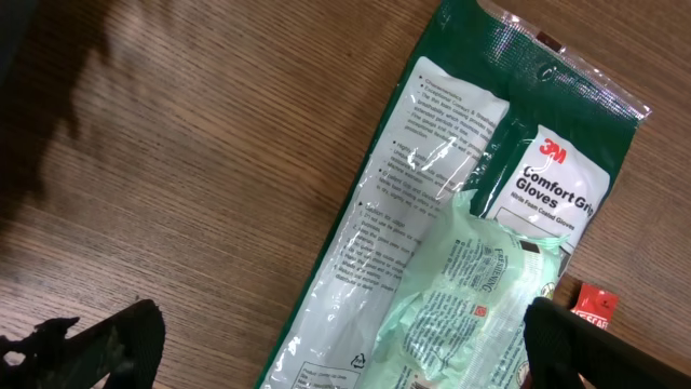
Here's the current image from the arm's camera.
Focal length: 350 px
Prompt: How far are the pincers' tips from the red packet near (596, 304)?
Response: 7.2 inches

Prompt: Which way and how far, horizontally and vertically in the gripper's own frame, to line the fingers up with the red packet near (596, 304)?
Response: right 5.7 inches and down 2.9 inches

